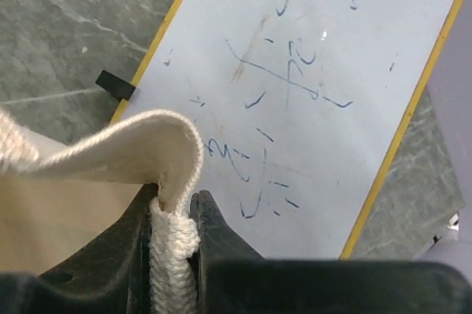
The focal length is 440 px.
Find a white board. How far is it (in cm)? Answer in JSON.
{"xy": [302, 34], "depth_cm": 35.3}
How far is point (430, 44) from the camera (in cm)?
34.4
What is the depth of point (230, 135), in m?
0.346
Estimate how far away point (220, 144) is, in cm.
34.5
